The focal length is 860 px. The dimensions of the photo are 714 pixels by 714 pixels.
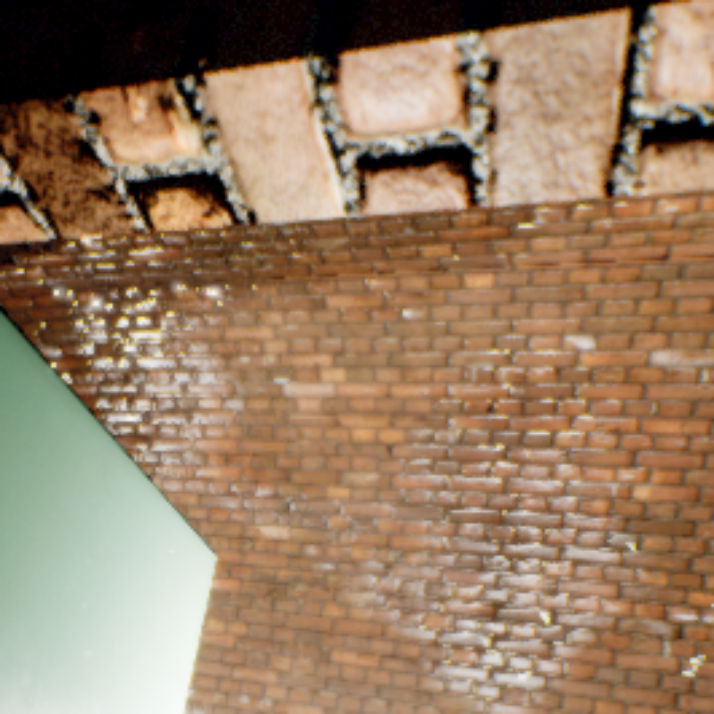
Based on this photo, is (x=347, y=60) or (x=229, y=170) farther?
(x=229, y=170)

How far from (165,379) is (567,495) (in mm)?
2417

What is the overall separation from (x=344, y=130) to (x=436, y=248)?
3.53 m

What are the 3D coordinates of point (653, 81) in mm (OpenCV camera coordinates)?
(205, -190, 750)

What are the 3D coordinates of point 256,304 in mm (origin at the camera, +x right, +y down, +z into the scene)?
(-575, -272, 4897)

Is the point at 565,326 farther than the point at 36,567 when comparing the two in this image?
Yes

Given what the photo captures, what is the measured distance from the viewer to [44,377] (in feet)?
3.83

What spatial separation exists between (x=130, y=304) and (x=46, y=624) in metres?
4.05

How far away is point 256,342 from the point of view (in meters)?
5.04

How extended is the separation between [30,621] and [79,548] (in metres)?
0.16

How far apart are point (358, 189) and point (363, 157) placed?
39 millimetres

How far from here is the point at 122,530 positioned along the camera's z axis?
1378mm

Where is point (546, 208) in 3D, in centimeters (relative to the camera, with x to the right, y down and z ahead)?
(74, -57, 404)

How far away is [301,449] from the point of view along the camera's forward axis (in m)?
5.27

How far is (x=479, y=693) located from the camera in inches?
195

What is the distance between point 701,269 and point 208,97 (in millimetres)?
3941

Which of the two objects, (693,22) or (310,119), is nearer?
(693,22)

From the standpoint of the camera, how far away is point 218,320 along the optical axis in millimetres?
5006

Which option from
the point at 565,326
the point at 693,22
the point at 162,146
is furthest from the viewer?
the point at 565,326

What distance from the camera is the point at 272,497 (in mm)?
5373

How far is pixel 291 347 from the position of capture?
502cm

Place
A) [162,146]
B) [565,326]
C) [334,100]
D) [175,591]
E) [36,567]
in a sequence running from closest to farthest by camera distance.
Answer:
[334,100] < [162,146] < [36,567] < [175,591] < [565,326]

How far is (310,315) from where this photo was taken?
16.0ft
